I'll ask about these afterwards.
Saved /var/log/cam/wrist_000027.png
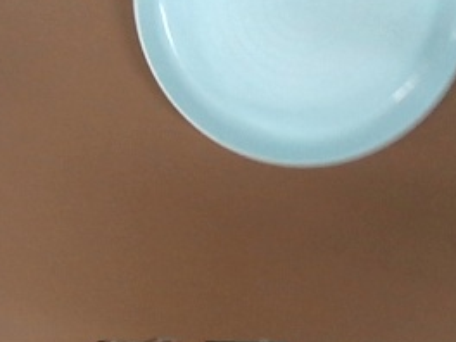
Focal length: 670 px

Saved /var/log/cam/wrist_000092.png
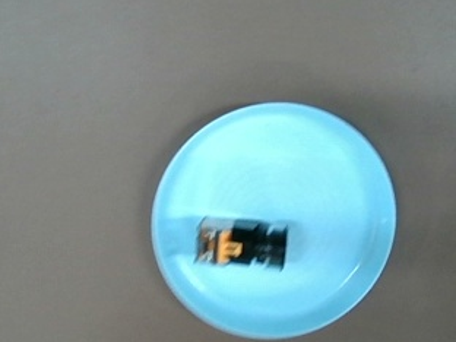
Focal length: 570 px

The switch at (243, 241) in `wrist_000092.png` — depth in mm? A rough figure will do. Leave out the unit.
413
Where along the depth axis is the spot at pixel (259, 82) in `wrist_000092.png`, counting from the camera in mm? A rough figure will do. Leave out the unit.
434
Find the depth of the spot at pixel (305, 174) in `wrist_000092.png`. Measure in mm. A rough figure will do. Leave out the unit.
443
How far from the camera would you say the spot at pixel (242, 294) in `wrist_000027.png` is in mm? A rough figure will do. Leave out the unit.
459
